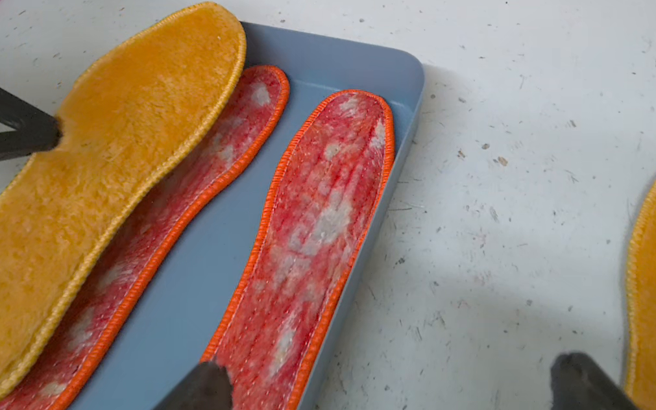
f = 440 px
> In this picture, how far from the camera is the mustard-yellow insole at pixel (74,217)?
It's roughly 27.6 centimeters from the lens.
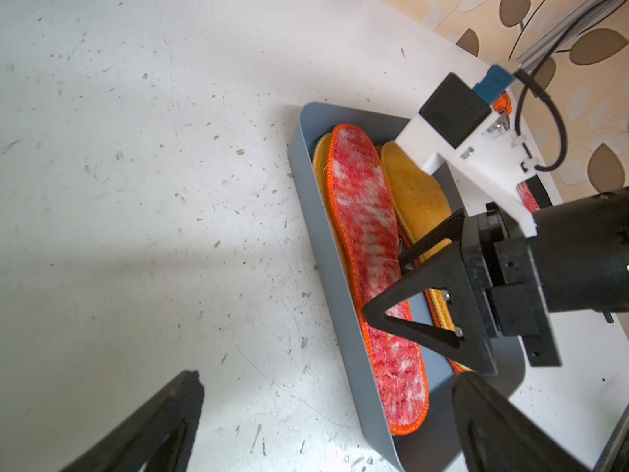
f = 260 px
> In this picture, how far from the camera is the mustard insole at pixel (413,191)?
It's roughly 27.3 centimeters from the lens.
